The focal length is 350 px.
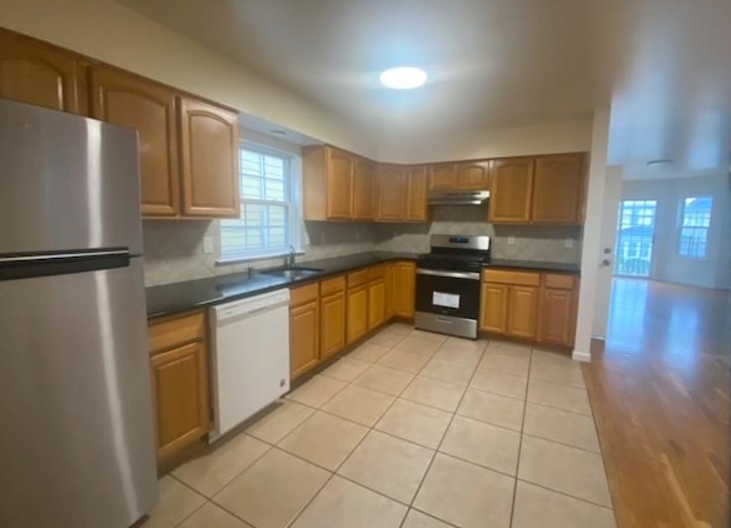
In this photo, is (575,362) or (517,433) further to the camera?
(575,362)

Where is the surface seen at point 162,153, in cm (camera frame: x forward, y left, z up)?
(202, 118, 65)

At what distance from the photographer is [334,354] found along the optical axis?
3.34 metres

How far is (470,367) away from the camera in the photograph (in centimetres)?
331

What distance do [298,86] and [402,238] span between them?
2643 millimetres

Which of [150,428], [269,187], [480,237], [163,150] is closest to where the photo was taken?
[150,428]

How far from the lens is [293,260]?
3537mm

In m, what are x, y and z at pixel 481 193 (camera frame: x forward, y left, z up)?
(4.06, -1.35, 0.83)

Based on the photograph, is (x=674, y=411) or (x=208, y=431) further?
(x=674, y=411)

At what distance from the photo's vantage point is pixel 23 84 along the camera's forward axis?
1.50 m

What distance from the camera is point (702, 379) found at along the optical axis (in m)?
3.12

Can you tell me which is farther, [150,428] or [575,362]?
[575,362]

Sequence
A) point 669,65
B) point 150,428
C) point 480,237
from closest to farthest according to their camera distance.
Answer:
1. point 150,428
2. point 669,65
3. point 480,237

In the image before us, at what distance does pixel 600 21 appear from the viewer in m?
1.87

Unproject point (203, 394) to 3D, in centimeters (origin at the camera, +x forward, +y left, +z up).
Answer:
(203, 94, -76)

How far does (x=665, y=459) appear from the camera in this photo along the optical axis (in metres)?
2.08

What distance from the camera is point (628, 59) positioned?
2304 mm

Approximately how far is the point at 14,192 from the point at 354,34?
1.81 meters

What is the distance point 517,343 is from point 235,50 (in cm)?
385

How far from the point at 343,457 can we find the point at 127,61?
8.23ft

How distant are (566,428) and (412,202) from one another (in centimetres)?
298

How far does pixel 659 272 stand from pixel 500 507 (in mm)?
9112

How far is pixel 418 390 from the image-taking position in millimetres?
2842
